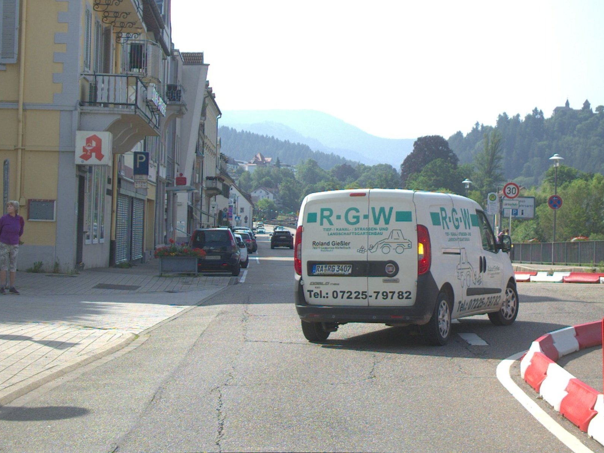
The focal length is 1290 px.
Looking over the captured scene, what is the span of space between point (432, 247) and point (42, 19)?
19.2 meters

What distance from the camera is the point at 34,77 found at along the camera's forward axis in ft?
103

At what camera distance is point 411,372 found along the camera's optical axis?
1268cm

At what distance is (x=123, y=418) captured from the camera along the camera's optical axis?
9.85 m

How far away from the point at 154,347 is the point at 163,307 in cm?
688

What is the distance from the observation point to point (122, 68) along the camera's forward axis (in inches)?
1410

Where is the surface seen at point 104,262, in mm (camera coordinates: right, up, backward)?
(-5445, -1000, -35537)

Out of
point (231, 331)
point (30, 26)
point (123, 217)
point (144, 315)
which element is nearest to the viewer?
point (231, 331)

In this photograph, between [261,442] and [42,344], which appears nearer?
[261,442]

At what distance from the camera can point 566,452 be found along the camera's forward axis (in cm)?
856

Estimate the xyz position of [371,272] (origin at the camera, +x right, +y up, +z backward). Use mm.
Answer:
(793, -525, -14748)

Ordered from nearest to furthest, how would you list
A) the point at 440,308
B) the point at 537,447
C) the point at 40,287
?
the point at 537,447
the point at 440,308
the point at 40,287

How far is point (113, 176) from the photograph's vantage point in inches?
1454

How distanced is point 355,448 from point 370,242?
6.54m

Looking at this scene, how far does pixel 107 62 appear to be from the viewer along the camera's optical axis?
1357 inches

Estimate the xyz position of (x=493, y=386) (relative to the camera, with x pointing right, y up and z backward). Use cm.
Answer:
(173, -144, -1173)

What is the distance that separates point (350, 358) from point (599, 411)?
5.12 meters

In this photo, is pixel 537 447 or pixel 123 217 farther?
pixel 123 217

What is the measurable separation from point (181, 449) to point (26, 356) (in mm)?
5496

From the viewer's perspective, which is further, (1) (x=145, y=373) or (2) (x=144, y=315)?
(2) (x=144, y=315)

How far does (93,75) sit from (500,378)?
21.1m

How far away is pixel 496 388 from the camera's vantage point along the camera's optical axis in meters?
11.6

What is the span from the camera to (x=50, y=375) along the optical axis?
12.3m
